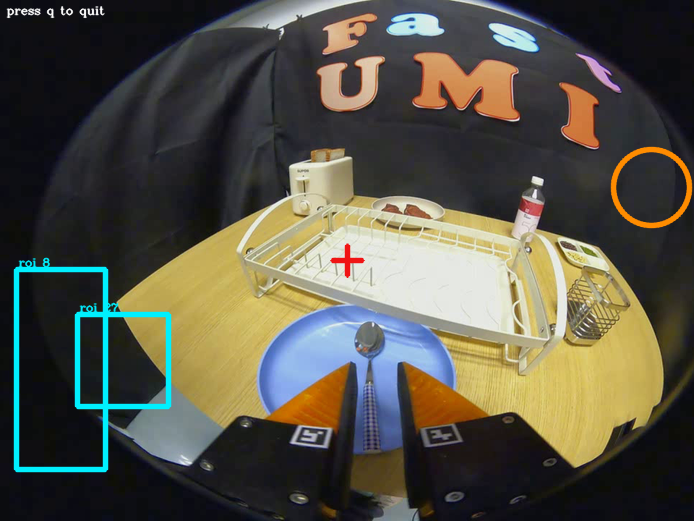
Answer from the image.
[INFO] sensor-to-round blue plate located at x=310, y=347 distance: 9.7 inches
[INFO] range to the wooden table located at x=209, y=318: 11.6 inches
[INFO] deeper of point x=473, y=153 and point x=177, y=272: point x=473, y=153
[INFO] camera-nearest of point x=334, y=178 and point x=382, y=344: point x=382, y=344
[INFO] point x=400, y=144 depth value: 27.7 inches
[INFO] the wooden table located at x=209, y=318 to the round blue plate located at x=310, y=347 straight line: 6.6 inches
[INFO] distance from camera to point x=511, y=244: 13.4 inches
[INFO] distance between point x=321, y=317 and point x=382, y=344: 3.2 inches
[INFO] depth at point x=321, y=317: 10.6 inches
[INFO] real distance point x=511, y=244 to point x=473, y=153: 18.0 inches
